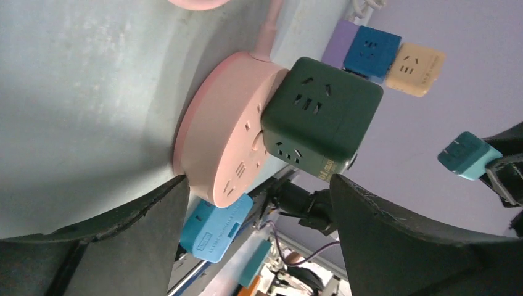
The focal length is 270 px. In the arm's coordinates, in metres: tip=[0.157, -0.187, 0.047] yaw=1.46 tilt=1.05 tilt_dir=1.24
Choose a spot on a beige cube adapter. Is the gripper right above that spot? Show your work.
Beige cube adapter: at (414, 70)
Going straight down, the gripper lands at: (234, 166)
Offset right in the picture ≈ 0.283 m
Offset up in the picture ≈ -0.123 m, after correcting for the viewing angle (in raw pixels, the point is above the landing spot)
Picture right, in the arm's axes = (cos(yaw), sin(yaw)) = (cos(1.46), sin(1.46)) = (0.111, 0.994)
Picture up, in the arm's axes = (-sin(yaw), cos(yaw)) = (-0.994, 0.111)
Move = offset right × picture right + offset up × picture up = 0.283 × (0.111, 0.994) + (-0.123) × (-0.994, 0.111) = (0.154, 0.268) m
Target = tip + move = (0.157, -0.187) + (0.154, 0.268) = (0.311, 0.081) m
Length of the move = √(0.154² + 0.268²) = 0.309 m
Lined up (within 0.02 m)? 0.309 ≥ 0.02, so no
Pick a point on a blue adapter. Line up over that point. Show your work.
Blue adapter: at (213, 224)
Going straight down, the gripper lands at: (234, 166)
Offset right in the picture ≈ -0.026 m
Offset up in the picture ≈ -0.075 m
Picture right, in the arm's axes = (cos(yaw), sin(yaw)) = (cos(1.46), sin(1.46)) = (0.111, 0.994)
Picture up, in the arm's axes = (-sin(yaw), cos(yaw)) = (-0.994, 0.111)
Move = offset right × picture right + offset up × picture up = -0.026 × (0.111, 0.994) + (-0.075) × (-0.994, 0.111) = (0.072, -0.034) m
Target = tip + move = (0.157, -0.187) + (0.072, -0.034) = (0.229, -0.221) m
Length of the move = √(0.072² + (-0.034)²) = 0.080 m
Lined up to begin with (within 0.02 m)? 0.080 ≥ 0.02, so no
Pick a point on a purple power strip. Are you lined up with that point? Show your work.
Purple power strip: at (345, 30)
Going straight down, the gripper lands at: (234, 166)
Offset right in the picture ≈ 0.296 m
Offset up in the picture ≈ -0.111 m, after correcting for the viewing angle (in raw pixels, the point is above the landing spot)
Picture right, in the arm's axes = (cos(yaw), sin(yaw)) = (cos(1.46), sin(1.46)) = (0.111, 0.994)
Picture up, in the arm's axes = (-sin(yaw), cos(yaw)) = (-0.994, 0.111)
Move = offset right × picture right + offset up × picture up = 0.296 × (0.111, 0.994) + (-0.111) × (-0.994, 0.111) = (0.143, 0.282) m
Target = tip + move = (0.157, -0.187) + (0.143, 0.282) = (0.300, 0.095) m
Length of the move = √(0.143² + 0.282²) = 0.316 m
Lined up (within 0.02 m)? 0.316 ≥ 0.02, so no
